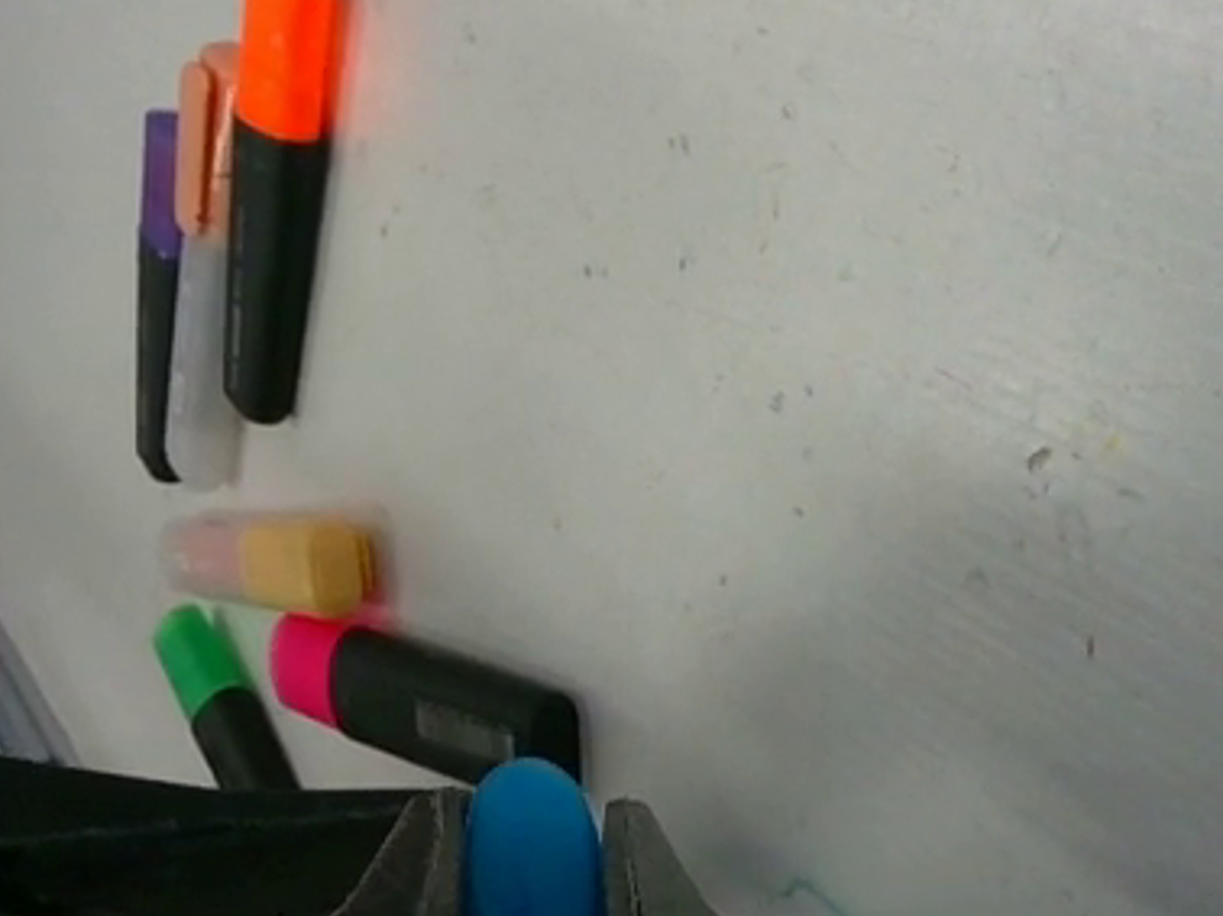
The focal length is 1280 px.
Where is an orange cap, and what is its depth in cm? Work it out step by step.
Pixel: (289, 1)
Edges: (240, 45), (336, 54)
Size in pixels = sqrt((336 - 240)**2 + (54 - 45)**2) = 96 px
Physical size ~ 2.1 cm
Depth = focal length * physical size / size in pixels = 1280 * 2.1 / 96 = 28.0 cm
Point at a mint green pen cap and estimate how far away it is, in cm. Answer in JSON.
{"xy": [195, 652], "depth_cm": 37.5}
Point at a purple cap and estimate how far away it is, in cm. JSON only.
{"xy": [160, 124], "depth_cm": 32.5}
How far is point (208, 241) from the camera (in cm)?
31.6
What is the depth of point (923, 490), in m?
0.171
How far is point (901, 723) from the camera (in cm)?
18.1
